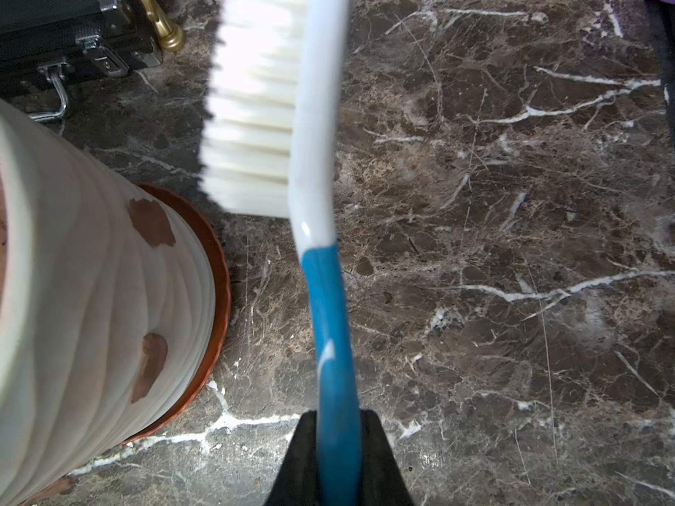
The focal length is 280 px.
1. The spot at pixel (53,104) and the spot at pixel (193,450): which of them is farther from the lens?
the spot at pixel (53,104)
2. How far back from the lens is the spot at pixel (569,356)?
24.5 centimetres
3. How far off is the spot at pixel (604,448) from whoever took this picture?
23.1 centimetres
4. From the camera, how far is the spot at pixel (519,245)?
26.4 centimetres
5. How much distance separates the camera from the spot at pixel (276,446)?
24.3 centimetres
